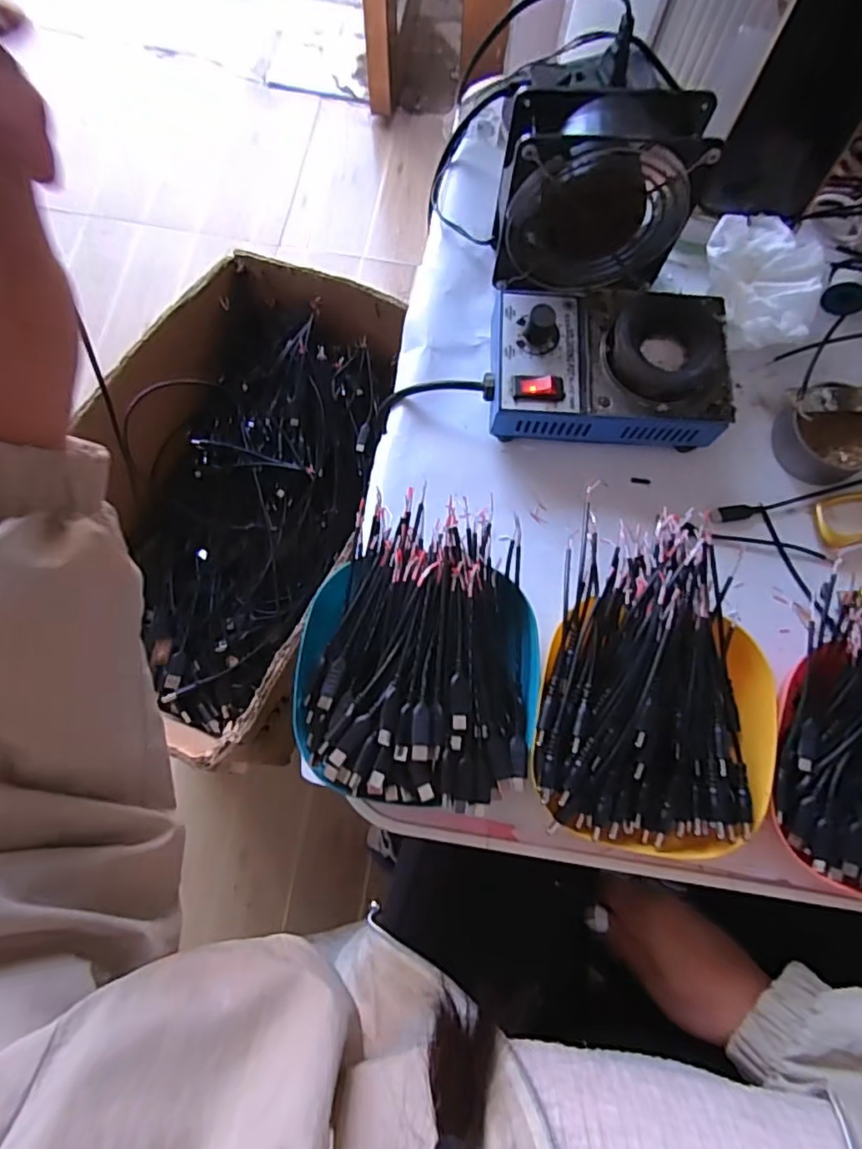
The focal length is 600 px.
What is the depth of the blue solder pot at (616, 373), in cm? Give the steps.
Opposite edges: (491, 366), (730, 371)
Physical size ≈ 15.8 cm
Size in pixels = √((730 - 491)² + (371 - 366)²) = 239 px
Distance = focal length · physical size / size in pixels = 600 · 15.8 / 239 = 39.7 cm
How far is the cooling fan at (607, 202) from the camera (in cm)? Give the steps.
Opposite edges: (504, 157), (719, 157)
Physical size ≈ 14.0 cm
Size in pixels = 719 - 504 = 215 px
Distance = focal length · physical size / size in pixels = 600 · 14.0 / 215 = 39.1 cm
